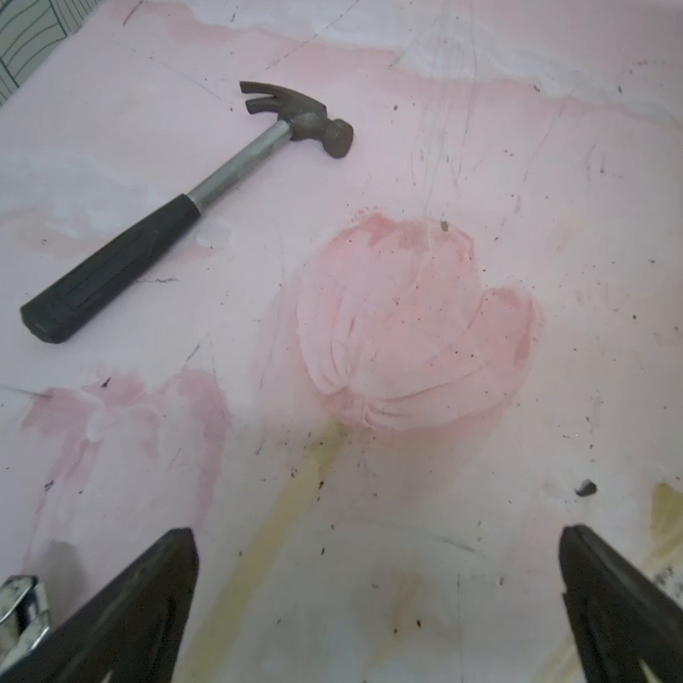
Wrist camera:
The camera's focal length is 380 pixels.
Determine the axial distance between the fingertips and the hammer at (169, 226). Around 11.9 cm.
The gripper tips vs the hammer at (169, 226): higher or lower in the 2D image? Lower.
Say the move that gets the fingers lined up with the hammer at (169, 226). 9.8 cm left, 5.0 cm up.
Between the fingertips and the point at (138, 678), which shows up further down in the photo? The point at (138, 678).
